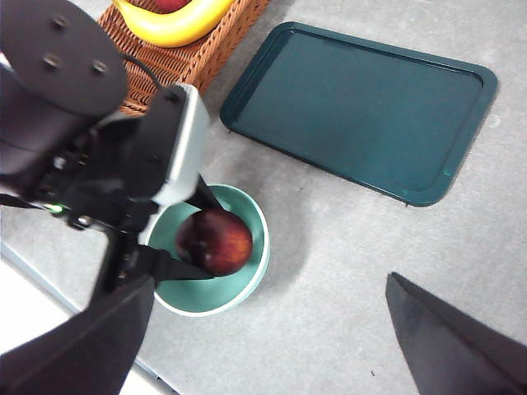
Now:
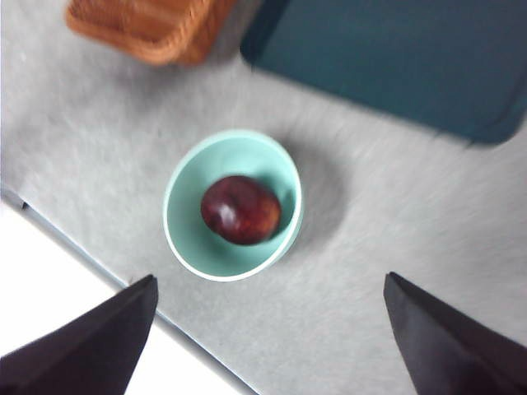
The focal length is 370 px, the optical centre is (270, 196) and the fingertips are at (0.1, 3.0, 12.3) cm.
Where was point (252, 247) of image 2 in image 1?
[223, 283]
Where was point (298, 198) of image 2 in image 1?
[265, 243]
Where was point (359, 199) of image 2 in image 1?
[317, 247]
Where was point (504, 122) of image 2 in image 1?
[433, 187]
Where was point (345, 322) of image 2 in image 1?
[302, 357]
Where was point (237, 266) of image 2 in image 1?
[206, 303]
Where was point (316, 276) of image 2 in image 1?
[278, 316]
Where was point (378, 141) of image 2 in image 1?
[334, 198]
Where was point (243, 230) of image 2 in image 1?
[217, 258]
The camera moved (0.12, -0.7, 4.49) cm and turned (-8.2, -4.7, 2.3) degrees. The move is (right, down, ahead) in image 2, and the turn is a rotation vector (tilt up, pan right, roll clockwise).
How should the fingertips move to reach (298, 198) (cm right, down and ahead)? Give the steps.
Match in image 1: (265, 243)
Lens distortion: small
Without the rotation = (265, 243) rotated by (8.2, 4.7, -2.3) degrees = (296, 189)
Parallax in y = 189 − 198 = -9 px, too small to triangulate
Estimated depth ≈ 28.9 cm
Right of the camera = (x − centre x) × depth / focal length = (298 − 270) × 28.9 / 370 = 2.2 cm
Down from the camera = (y − centre y) × depth / focal length = (198 − 196) × 28.9 / 370 = 0.2 cm
From the fingertips = (right, down, depth) − fingertips = (2.2, 0.2, 28.9) − (0.1, 3.0, 12.3) = (2.1, -2.8, 16.6) cm
Is that point where the fingertips would close? no
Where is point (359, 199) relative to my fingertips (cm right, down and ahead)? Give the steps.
Match in image 1: (317, 247)
Lens distortion: small
Without the rotation = (317, 247) rotated by (8.2, 4.7, -2.3) degrees = (349, 192)
Parallax in x = 349 − 359 = -10 px
Pixels from centre = 349 − 270 = 79 px
Depth = (focal length × move right − pixels from centre × move ahead) / parallax = (370 × 0.12 − 79 × 4.49) / (-10) = (44.4 − 354.71) / (-10) = -310.31 / (-10) = 31.0 cm
Right of the camera = (x − centre x) × depth / focal length = (359 − 270) × 31.0 / 370 = 7.5 cm
Down from the camera = (y − centre y) × depth / focal length = (199 − 196) × 31.0 / 370 = 0.3 cm
From the fingertips = (right, down, depth) − fingertips = (7.5, 0.3, 31.0) − (0.1, 3.0, 12.3) = (7.4, -2.7, 18.7) cm
Is that point where the fingertips would close? no
